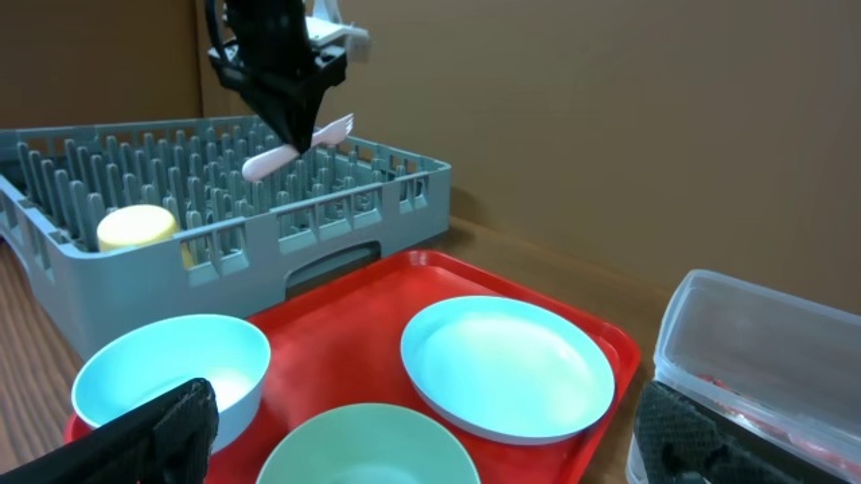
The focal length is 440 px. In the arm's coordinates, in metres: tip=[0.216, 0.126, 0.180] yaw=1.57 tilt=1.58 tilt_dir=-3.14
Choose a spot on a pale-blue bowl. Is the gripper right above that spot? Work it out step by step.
Pale-blue bowl: at (509, 370)
Going straight down, the gripper lands: below the image
Offset right in the image ≈ 0.092 m
Offset up in the image ≈ 0.236 m
Image right, in the arm's axes = (cos(yaw), sin(yaw)) = (cos(1.57), sin(1.57)) = (0.001, 1.000)
Image up, in the arm's axes = (-sin(yaw), cos(yaw)) = (-1.000, 0.001)
Move = offset right × image right + offset up × image up = 0.092 × (0.001, 1.000) + 0.236 × (-1.000, 0.001) = (-0.236, 0.092) m
New position = tip + move = (0.216, 0.126) + (-0.236, 0.092) = (-0.020, 0.218) m
Distance to move = √((-0.236)² + 0.092²) = 0.253 m
Lined up (within 0.02 m)? 0.253 ≥ 0.02, so no
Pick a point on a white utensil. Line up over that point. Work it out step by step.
White utensil: at (271, 160)
Going straight down, the gripper lands: below the image
Offset right in the image ≈ -0.150 m
Offset up in the image ≈ 0.349 m
Image right, in the arm's axes = (cos(yaw), sin(yaw)) = (cos(1.57), sin(1.57)) = (0.001, 1.000)
Image up, in the arm's axes = (-sin(yaw), cos(yaw)) = (-1.000, 0.001)
Move = offset right × image right + offset up × image up = -0.150 × (0.001, 1.000) + 0.349 × (-1.000, 0.001) = (-0.349, -0.150) m
New position = tip + move = (0.216, 0.126) + (-0.349, -0.150) = (-0.133, -0.024) m
Distance to move = √((-0.349)² + (-0.150)²) = 0.380 m
Lined up already (within 0.02 m)? 0.380 ≥ 0.02, so no
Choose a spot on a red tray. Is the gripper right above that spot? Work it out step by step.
Red tray: at (332, 330)
Going straight down, the gripper lands: below the image
Offset right in the image ≈ -0.073 m
Offset up in the image ≈ 0.278 m
Image right, in the arm's axes = (cos(yaw), sin(yaw)) = (cos(1.57), sin(1.57)) = (0.001, 1.000)
Image up, in the arm's axes = (-sin(yaw), cos(yaw)) = (-1.000, 0.001)
Move = offset right × image right + offset up × image up = -0.073 × (0.001, 1.000) + 0.278 × (-1.000, 0.001) = (-0.278, -0.073) m
New position = tip + move = (0.216, 0.126) + (-0.278, -0.073) = (-0.062, 0.053) m
Distance to move = √((-0.278)² + (-0.073)²) = 0.287 m
Lined up (within 0.02 m)? 0.287 ≥ 0.02, so no
